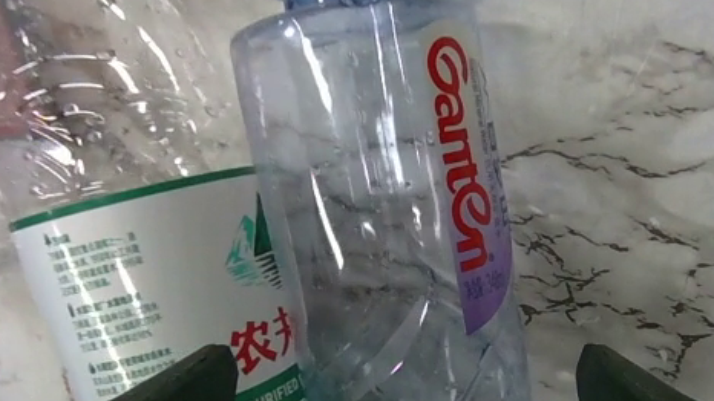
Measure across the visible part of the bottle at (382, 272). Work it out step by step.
Actual size ≈ 5.3 cm
Endpoints: (290, 290), (511, 248)
Size in pixels = √((511 − 290)² + (290 − 248)²) = 225 px
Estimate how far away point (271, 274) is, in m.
0.169
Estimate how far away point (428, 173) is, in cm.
13.8
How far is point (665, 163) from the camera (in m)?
0.162
